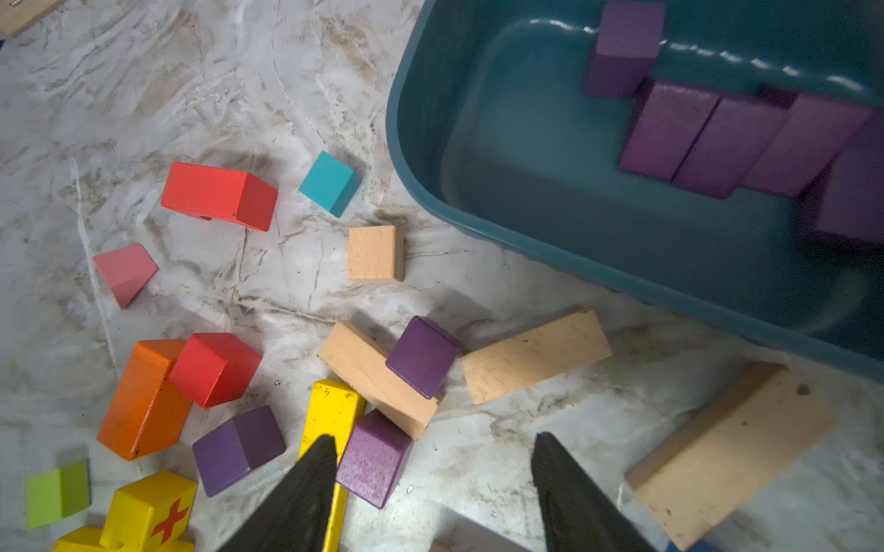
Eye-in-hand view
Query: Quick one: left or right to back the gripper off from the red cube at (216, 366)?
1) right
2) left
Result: 1
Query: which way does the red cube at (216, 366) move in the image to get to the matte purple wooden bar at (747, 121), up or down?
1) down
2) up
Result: 2
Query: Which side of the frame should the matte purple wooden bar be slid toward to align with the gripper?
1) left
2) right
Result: 1
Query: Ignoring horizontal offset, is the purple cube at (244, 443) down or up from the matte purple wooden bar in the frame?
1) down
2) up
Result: 1
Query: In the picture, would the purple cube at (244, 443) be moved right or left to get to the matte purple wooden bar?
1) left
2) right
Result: 2
